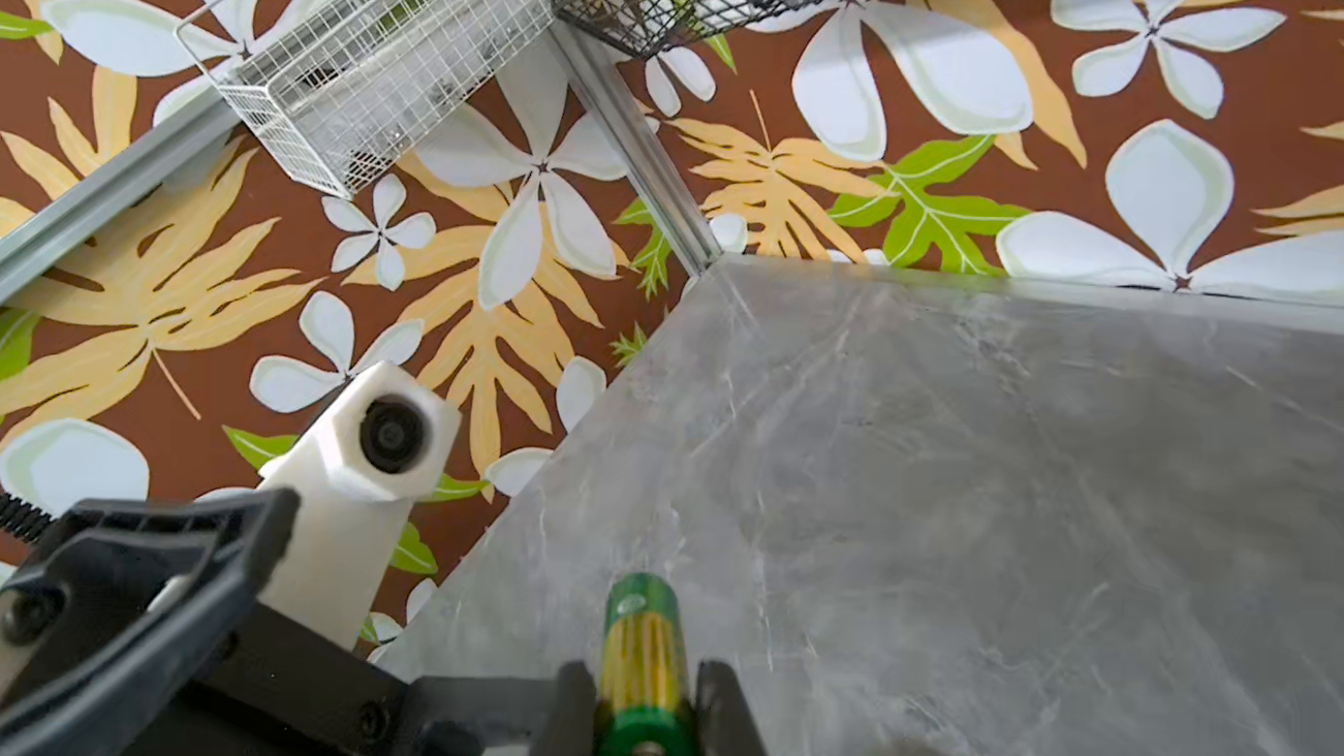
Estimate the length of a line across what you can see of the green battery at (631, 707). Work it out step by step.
Real span: about 1.2 cm
Edge pixels: (599, 707), (691, 707)
Span in pixels = 691 - 599 = 92 px
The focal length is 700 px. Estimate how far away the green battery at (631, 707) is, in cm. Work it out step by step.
Distance from the camera = focal length * real span / span in pixels = 700 * 1.2 / 92 = 9.1 cm
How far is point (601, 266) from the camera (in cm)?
78.4
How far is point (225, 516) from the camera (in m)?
0.11
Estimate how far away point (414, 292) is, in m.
0.67
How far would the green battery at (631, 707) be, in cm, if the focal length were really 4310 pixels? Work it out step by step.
Distance from the camera = focal length * real span / span in pixels = 4310 * 1.2 / 92 = 56.2 cm
